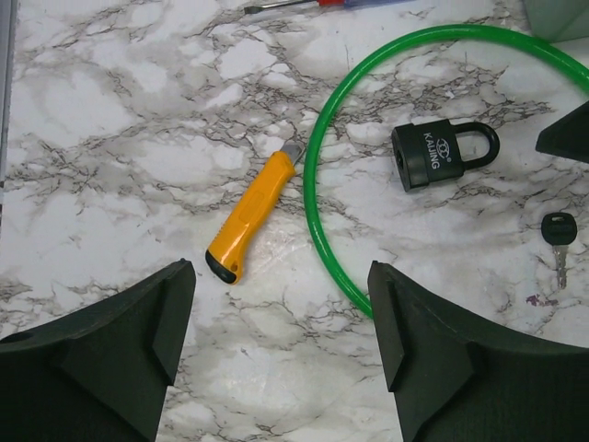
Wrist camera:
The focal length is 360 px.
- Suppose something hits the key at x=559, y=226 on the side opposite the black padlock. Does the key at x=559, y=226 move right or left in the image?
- left
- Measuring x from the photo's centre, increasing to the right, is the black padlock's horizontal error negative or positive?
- positive
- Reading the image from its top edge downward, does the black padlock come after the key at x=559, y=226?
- no
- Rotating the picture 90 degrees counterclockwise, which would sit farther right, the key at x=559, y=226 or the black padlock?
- the key
